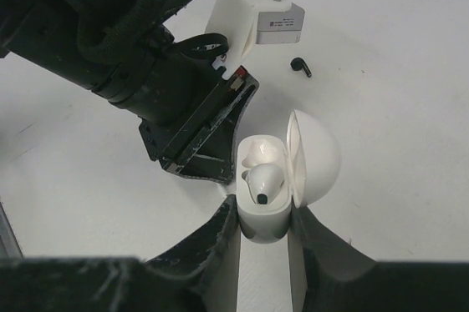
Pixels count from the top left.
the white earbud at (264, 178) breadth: 0.013 metres
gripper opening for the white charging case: 0.044 metres
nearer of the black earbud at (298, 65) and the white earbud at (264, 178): The white earbud
